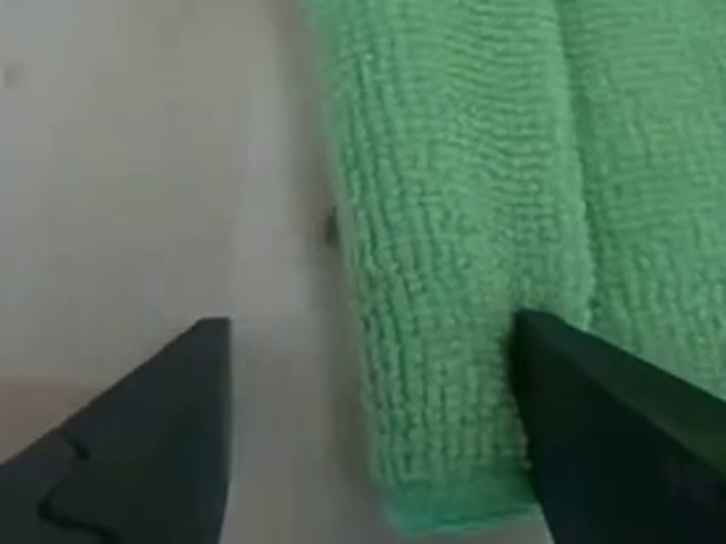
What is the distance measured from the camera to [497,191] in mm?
115

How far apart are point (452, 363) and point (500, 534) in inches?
0.94

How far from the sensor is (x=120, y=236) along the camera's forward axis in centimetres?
11.0

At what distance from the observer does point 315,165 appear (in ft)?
0.383

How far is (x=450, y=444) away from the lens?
10.8 cm

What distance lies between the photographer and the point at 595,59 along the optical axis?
0.405 feet

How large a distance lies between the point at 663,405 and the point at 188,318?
0.191ft

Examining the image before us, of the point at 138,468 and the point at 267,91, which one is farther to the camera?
the point at 267,91

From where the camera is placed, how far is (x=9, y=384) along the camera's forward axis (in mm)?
105

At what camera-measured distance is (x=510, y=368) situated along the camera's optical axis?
0.363 feet

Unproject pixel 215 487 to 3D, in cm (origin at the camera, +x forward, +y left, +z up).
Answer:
(9.0, 1.6, -2.2)

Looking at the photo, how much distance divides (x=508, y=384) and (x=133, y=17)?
0.070m

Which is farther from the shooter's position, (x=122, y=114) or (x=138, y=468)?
(x=122, y=114)

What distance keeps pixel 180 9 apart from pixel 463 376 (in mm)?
63

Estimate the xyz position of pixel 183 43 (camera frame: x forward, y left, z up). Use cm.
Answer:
(11.5, 2.5, 3.2)

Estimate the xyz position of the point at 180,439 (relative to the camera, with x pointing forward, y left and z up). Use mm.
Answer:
(73, 16, -14)

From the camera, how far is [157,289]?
0.110 m

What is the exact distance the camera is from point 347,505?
0.111 meters

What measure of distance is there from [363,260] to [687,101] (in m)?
0.054

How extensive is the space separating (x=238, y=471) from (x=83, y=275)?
32 millimetres
